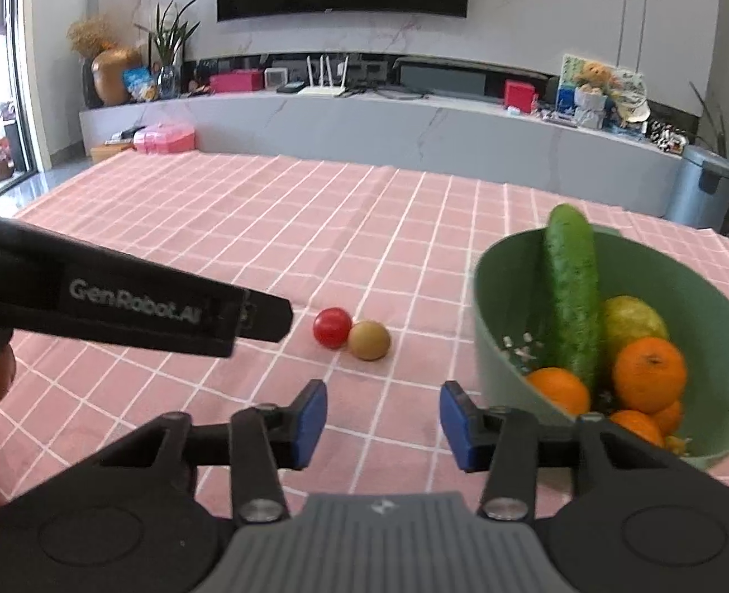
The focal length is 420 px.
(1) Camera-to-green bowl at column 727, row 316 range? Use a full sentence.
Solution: In camera coordinates, the green bowl at column 727, row 316 has a depth of 19.7 centimeters.
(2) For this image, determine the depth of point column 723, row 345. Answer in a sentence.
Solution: The distance from the camera to point column 723, row 345 comes out to 19.7 centimeters.
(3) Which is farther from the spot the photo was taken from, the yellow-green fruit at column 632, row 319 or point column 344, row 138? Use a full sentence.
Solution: Between the yellow-green fruit at column 632, row 319 and point column 344, row 138, the greater distance from the camera belongs to point column 344, row 138.
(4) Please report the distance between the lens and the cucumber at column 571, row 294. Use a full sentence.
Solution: The photo places the cucumber at column 571, row 294 at a depth of 22.2 centimeters.
